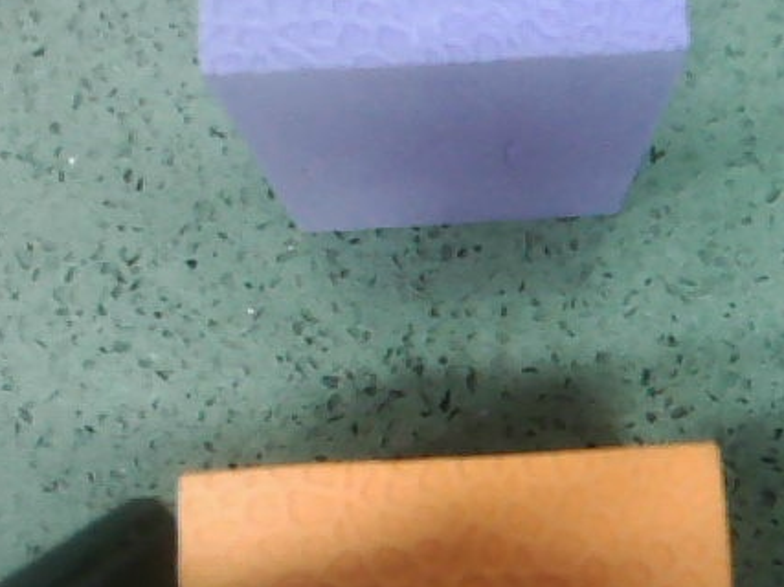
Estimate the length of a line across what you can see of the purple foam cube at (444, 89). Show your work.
Real size ≈ 5.9 cm
Endpoints: (210, 89), (672, 89)
Size in pixels = 672 - 210 = 462 px
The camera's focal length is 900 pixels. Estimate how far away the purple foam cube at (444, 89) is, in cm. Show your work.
Depth = focal length × real size / size in pixels = 900 × 5.9 / 462 = 11.5 cm
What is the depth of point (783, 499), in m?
0.156
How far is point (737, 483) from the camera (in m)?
0.157
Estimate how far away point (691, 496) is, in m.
0.097
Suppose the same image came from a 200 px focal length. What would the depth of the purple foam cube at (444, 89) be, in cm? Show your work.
Depth = focal length × real size / size in pixels = 200 × 5.9 / 462 = 2.6 cm
